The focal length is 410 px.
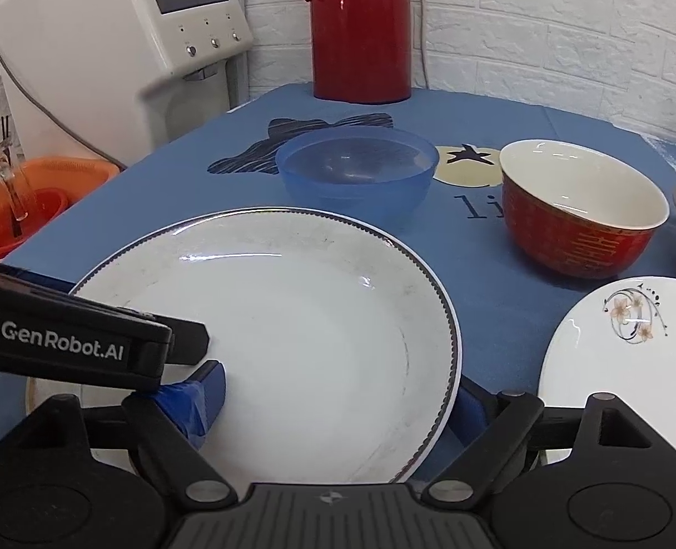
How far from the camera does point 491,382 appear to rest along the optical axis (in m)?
0.166

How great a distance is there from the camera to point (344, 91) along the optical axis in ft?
1.650

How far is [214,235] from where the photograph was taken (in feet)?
0.638

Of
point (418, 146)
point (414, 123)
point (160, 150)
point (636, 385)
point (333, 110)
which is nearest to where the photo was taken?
point (636, 385)

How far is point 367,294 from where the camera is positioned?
17.2 centimetres

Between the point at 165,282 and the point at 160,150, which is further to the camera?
the point at 160,150

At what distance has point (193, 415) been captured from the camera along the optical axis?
0.101 metres

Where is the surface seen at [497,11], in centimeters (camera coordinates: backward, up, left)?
(-46.9, 37.0, -22.6)

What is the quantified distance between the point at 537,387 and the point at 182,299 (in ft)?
0.533

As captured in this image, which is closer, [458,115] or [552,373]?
[552,373]

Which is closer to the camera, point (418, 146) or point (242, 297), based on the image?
point (242, 297)

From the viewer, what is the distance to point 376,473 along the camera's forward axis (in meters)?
0.109

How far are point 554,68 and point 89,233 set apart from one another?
60.7 centimetres

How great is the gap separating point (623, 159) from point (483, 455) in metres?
0.456

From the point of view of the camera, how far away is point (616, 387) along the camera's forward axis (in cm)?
14.7

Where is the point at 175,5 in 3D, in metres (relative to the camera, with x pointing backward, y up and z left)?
(-0.438, 0.358, 0.215)

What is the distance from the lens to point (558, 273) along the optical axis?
0.724 feet

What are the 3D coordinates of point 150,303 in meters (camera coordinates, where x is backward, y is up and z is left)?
(-0.176, -0.013, 0.085)

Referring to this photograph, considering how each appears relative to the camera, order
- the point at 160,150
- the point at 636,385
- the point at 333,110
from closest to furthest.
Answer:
the point at 636,385 → the point at 160,150 → the point at 333,110

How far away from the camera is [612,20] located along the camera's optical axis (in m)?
0.407

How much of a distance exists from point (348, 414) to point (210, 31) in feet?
1.858

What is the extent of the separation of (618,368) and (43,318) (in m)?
0.209

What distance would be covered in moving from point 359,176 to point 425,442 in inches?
8.50
